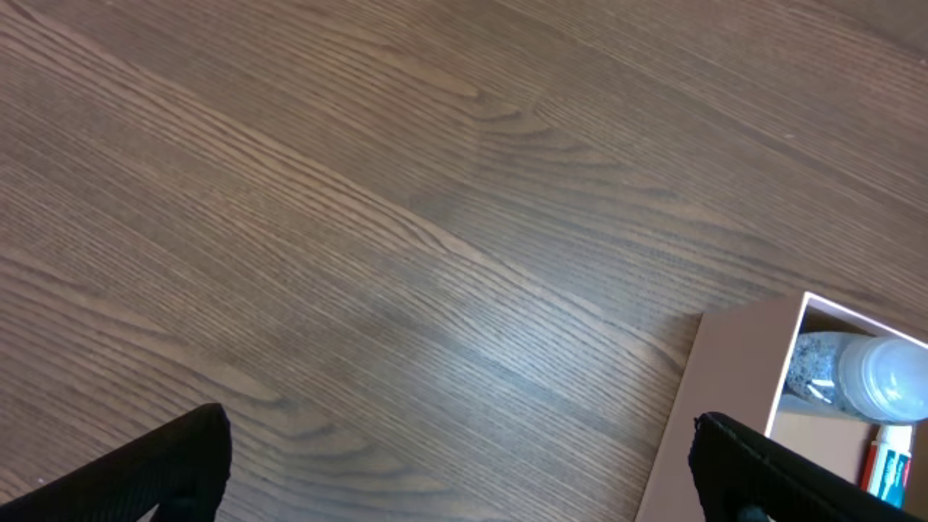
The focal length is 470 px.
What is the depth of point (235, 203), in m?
0.356
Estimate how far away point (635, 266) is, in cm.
37.2
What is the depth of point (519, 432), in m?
0.336
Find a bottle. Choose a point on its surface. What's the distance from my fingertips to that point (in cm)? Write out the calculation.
Where the fingertips would meet: at (461, 429), depth ≈ 9.5 cm
Bottle: at (856, 374), depth ≈ 24.1 cm
Forward = object depth - fingertip depth = 24.1 - 9.5 = 14.6 cm
Right of the fingertips ≈ 20.3 cm
Down from the fingertips ≈ 2.4 cm
Distance = sqrt(forward^2 + right^2 + down^2) = sqrt(14.6^2 + 20.3^2 + 2.4^2) = 25.1 cm
